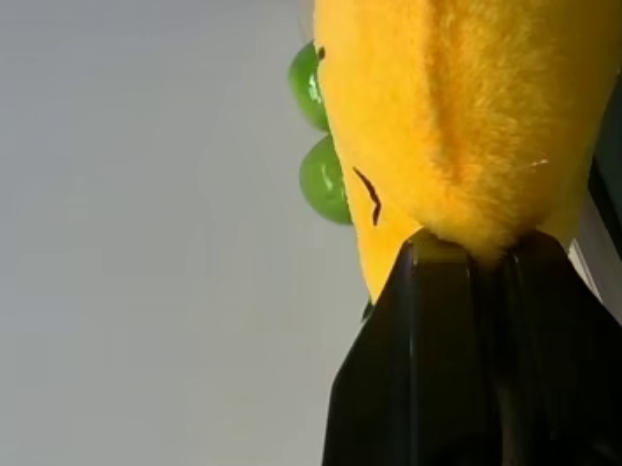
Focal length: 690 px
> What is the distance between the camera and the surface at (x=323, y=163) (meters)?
0.468 meters.
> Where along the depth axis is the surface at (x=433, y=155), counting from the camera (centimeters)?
7.8 centimeters.
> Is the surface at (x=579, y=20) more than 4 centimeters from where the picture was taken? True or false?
True.
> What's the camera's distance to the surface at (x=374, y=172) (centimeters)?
9.0 centimeters.
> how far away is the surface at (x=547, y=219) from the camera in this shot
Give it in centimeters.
8.0 centimeters.
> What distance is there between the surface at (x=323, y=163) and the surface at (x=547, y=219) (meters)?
0.391 meters.
